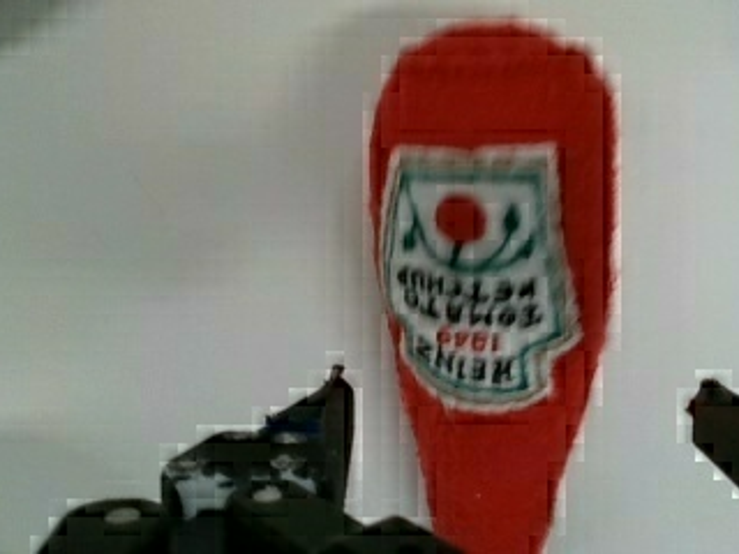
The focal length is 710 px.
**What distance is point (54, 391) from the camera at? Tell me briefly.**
227 mm, roughly.

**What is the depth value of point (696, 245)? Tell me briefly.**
Looks like 219 mm.

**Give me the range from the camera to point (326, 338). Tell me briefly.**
Around 225 mm.

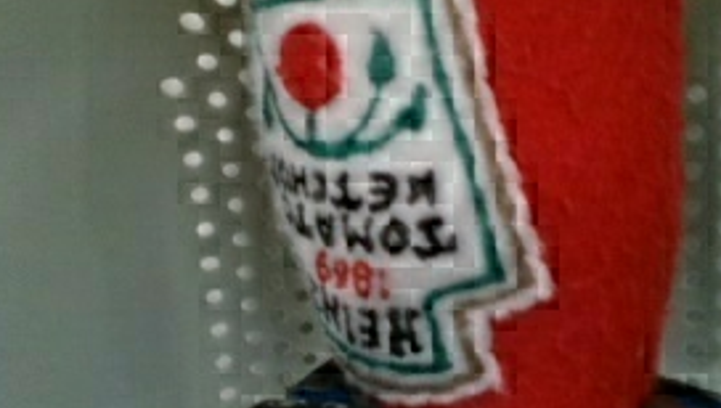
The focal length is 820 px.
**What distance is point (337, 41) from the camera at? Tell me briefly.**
111 mm, roughly.

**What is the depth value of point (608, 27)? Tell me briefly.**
Looks like 115 mm.

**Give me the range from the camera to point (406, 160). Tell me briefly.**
Around 117 mm.

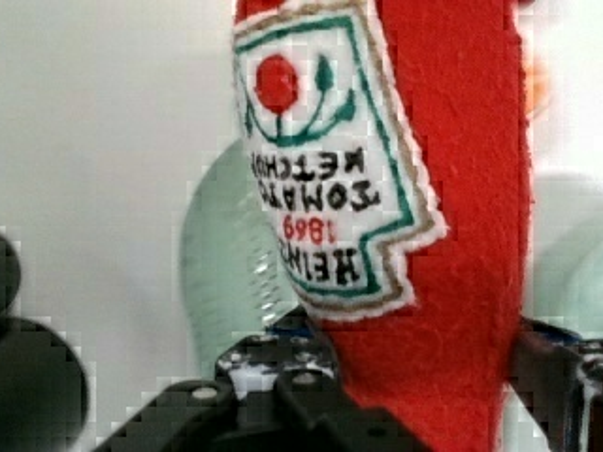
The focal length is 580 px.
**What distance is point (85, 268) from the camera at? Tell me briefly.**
363 mm, roughly.

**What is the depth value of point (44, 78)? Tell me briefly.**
Looks like 358 mm.

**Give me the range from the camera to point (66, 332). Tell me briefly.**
Around 361 mm.

